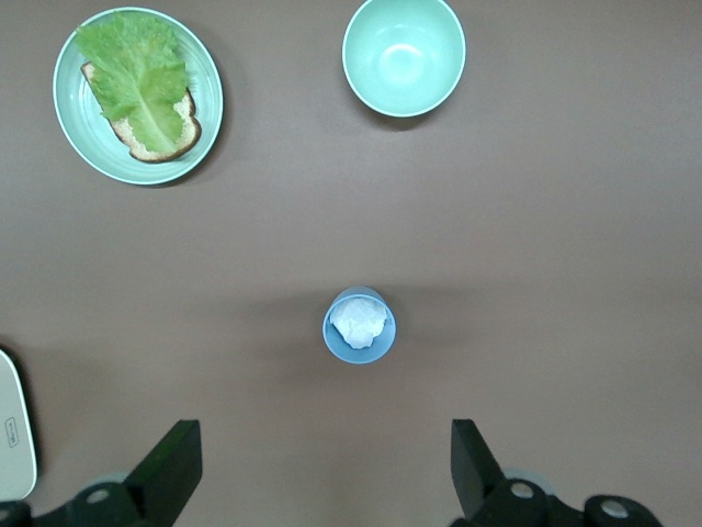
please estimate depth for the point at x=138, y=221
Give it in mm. 550
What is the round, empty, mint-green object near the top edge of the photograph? It is a bowl.
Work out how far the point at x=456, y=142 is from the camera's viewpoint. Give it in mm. 534
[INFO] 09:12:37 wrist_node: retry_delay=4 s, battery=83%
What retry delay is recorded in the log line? 4 s
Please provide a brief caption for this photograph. Tabletop with tableware and food, seen from above
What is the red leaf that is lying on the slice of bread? The leaf is green; it appears to be lettuce.
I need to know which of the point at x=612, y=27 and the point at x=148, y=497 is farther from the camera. point at x=612, y=27
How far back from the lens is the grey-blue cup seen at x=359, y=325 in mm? 513
